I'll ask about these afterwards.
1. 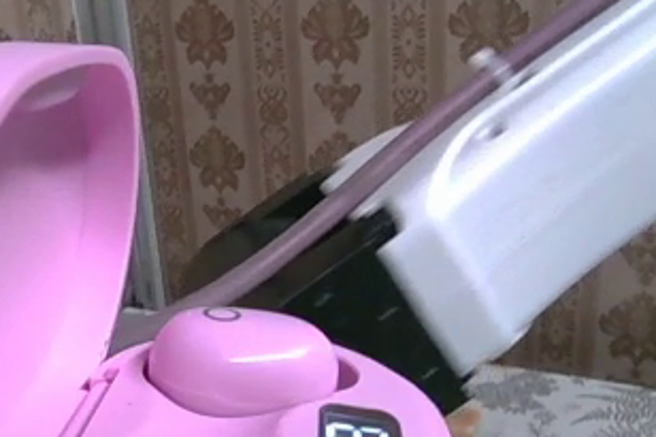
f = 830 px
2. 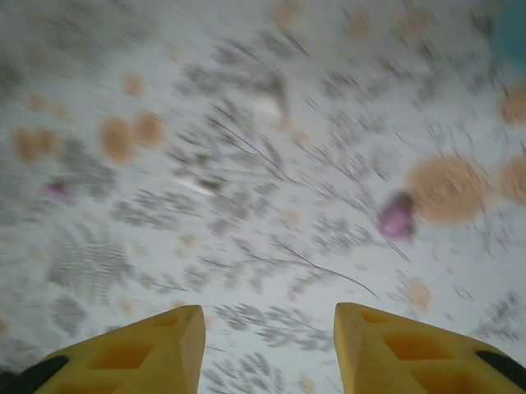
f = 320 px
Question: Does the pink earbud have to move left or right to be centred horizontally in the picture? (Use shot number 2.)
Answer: left

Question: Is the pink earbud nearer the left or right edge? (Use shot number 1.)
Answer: left

